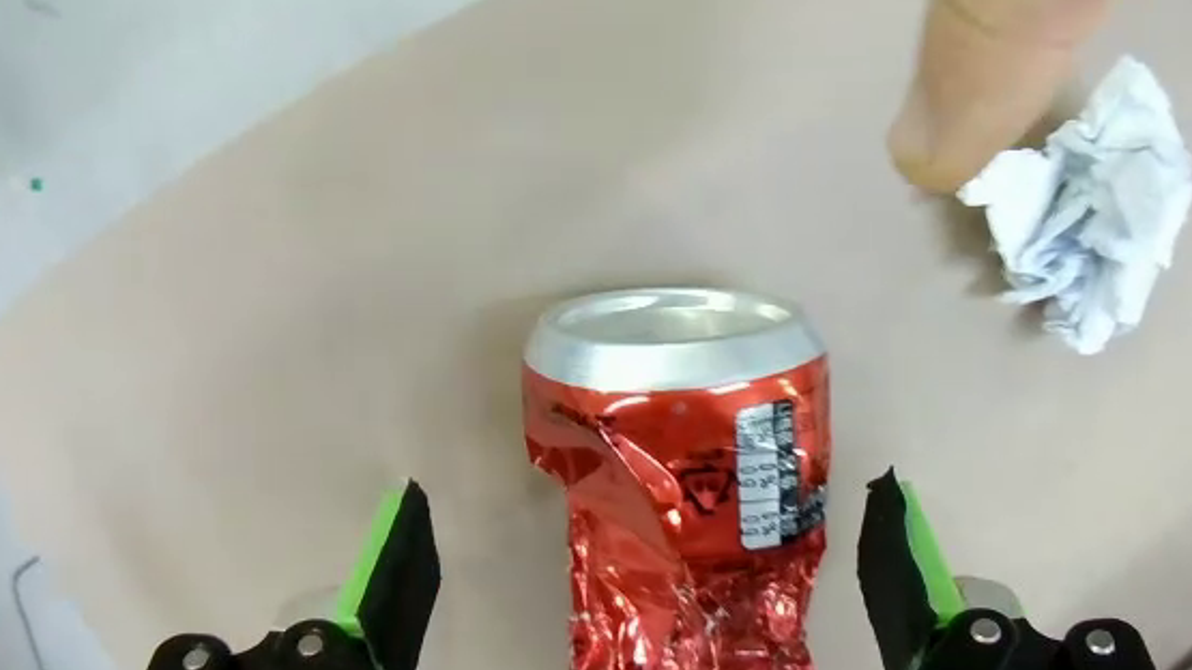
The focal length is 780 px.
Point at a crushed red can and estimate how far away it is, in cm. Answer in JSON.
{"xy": [673, 400], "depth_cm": 11.0}
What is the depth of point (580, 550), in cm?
12.6
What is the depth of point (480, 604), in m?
0.165
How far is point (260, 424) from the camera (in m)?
0.154
